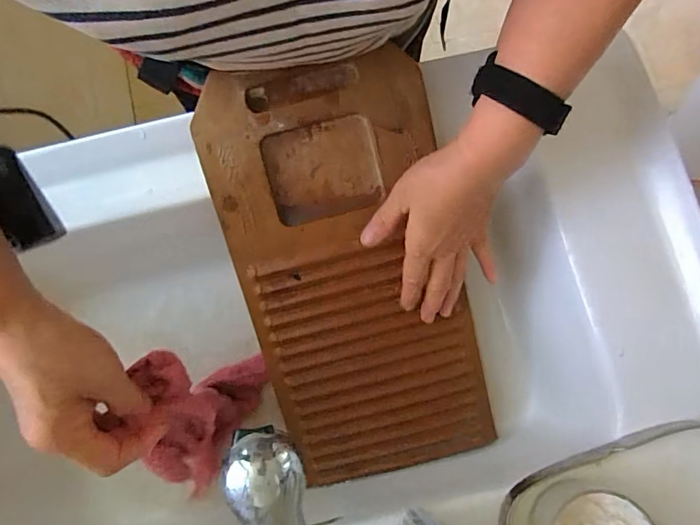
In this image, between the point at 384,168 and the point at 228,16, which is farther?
the point at 384,168

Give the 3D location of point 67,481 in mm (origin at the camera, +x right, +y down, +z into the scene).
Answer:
(-288, 223, 465)

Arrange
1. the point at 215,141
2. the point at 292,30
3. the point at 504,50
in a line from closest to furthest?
the point at 292,30, the point at 504,50, the point at 215,141

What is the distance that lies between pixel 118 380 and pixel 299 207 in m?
0.210

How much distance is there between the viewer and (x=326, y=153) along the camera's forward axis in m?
0.423

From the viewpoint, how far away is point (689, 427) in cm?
38.8

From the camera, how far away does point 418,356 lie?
0.460 metres

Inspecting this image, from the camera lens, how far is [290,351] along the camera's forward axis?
1.474 ft

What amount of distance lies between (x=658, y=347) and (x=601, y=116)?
0.221 meters

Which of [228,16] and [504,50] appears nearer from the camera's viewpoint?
[228,16]

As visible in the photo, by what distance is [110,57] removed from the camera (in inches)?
47.22

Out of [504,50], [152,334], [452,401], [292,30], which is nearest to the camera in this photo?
[292,30]

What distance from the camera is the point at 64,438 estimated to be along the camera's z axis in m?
0.272

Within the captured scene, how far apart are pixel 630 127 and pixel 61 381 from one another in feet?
1.673

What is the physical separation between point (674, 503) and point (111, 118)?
130.9 centimetres

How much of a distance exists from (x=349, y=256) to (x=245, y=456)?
20.4cm

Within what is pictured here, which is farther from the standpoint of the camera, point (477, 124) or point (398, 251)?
point (398, 251)

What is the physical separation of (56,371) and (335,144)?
0.280m

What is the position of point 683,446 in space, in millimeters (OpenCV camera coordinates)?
(280, 155, 383)

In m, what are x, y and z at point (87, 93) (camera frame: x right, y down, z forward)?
(-0.606, -0.391, 1.052)

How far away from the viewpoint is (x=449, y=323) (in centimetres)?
45.0

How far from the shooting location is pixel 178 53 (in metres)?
0.273

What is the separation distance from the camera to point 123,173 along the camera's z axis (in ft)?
1.419
